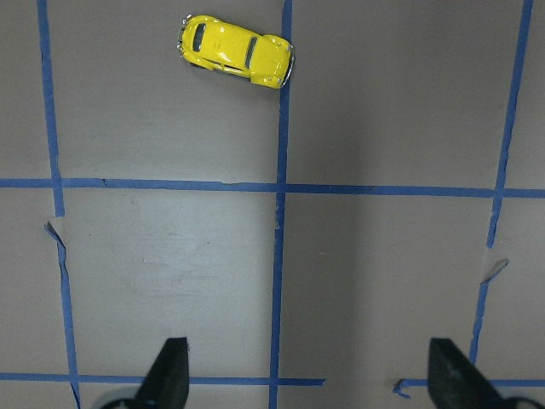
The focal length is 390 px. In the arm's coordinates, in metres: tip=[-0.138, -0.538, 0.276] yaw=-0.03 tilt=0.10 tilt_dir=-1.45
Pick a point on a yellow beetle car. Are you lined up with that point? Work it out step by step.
Yellow beetle car: pixel (213, 44)
Spot straight below the gripper: (282, 205)
Gap right in the picture ≈ -0.065 m
Gap up in the picture ≈ 0.164 m
Picture right, in the arm's axes = (cos(yaw), sin(yaw)) = (cos(-0.03), sin(-0.03)) = (1.000, -0.030)
Picture up, in the arm's axes = (-sin(yaw), cos(yaw)) = (0.030, 1.000)
Move = gap right · picture right + gap up · picture up = -0.065 · (1.000, -0.030) + 0.164 · (0.030, 1.000) = (-0.060, 0.166) m
Goal = tip + move = (-0.138, -0.538) + (-0.060, 0.166) = (-0.198, -0.372) m
Length of the move = √((-0.060)² + 0.166²) = 0.177 m
Lined up (within 0.02 m)? 0.177 ≥ 0.02, so no
